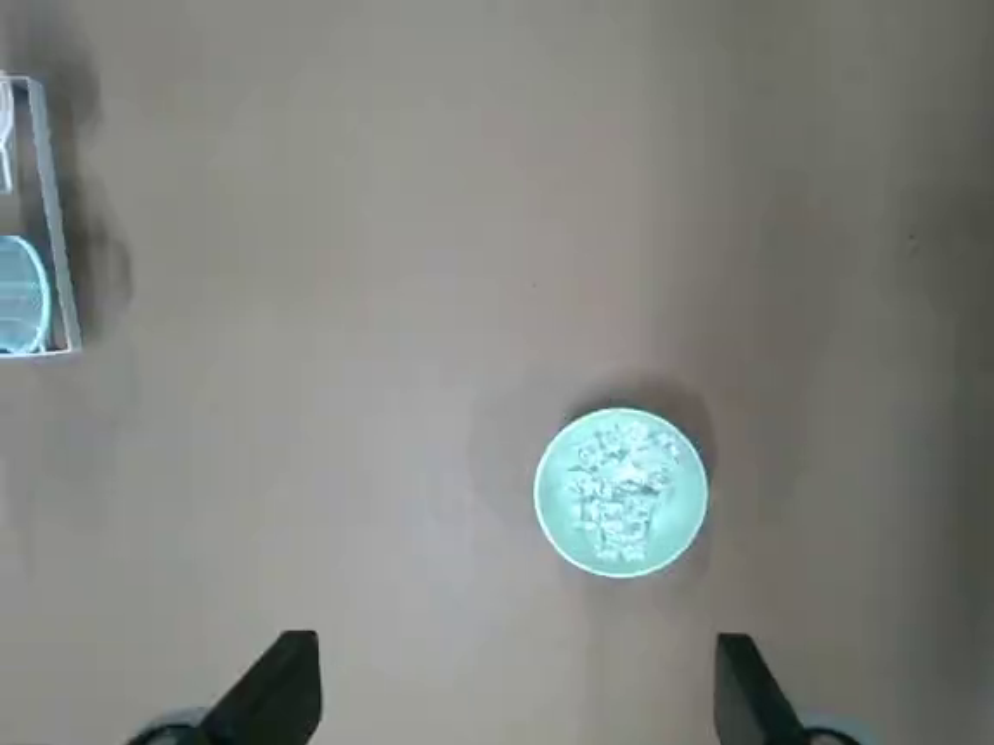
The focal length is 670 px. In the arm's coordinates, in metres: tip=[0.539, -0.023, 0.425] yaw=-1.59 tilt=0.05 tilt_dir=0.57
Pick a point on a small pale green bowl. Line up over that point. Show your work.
Small pale green bowl: pixel (679, 518)
Spot straight below the gripper: (570, 446)
Gap right in the image: about 0.090 m
Gap up in the image: about -0.060 m
Image right, in the arm's axes = (cos(yaw), sin(yaw)) = (cos(-1.59), sin(-1.59)) = (-0.019, -1.000)
Image up, in the arm's axes = (-sin(yaw), cos(yaw)) = (1.000, -0.019)
Move = gap right * image right + gap up * image up = 0.090 * (-0.019, -1.000) + (-0.060) * (1.000, -0.019) = (-0.062, -0.089) m
Goal = tip + move = (0.539, -0.023) + (-0.062, -0.089) = (0.477, -0.112) m
Length of the move = sqrt((-0.062)^2 + (-0.089)^2) = 0.108 m
Lined up already (within 0.02 m)? 0.108 >= 0.02, so no
